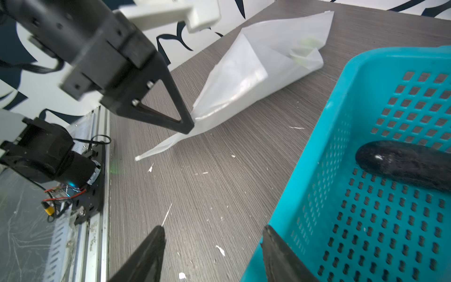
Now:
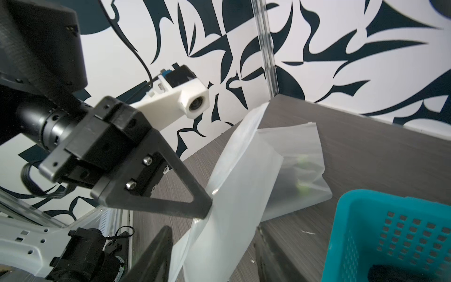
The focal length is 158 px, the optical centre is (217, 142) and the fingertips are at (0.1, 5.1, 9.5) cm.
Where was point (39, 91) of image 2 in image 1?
out of view
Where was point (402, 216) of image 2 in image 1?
[423, 75]
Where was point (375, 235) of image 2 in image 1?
[373, 116]
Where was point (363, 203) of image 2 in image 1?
[377, 65]
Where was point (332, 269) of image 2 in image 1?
[326, 126]
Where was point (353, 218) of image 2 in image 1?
[357, 84]
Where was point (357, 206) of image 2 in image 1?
[367, 70]
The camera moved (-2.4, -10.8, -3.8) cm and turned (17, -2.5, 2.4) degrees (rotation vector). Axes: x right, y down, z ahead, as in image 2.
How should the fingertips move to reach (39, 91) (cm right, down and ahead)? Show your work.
Same point in image 1: out of view, so can't triangulate
Depth by eye ≈ 12.0 cm
Right of the camera ≈ -13.6 cm
Down from the camera ≈ -3.6 cm
From the fingertips = (right, down, depth) - fingertips = (-13.6, -3.6, 12.0) - (0.1, 5.1, 9.5) = (-13.7, -8.7, 2.5) cm
Between the fingers? no
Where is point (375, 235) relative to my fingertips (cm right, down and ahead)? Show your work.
Same point in image 1: (373, 116)
Lens distortion: small, but non-square pixels can throw off triangulation
Depth by eye ≈ 22.5 cm
Right of the camera ≈ 22.6 cm
Down from the camera ≈ 12.4 cm
From the fingertips = (right, down, depth) - fingertips = (22.6, 12.4, 22.5) - (0.1, 5.1, 9.5) = (22.5, 7.3, 13.0) cm
Between the fingers? no
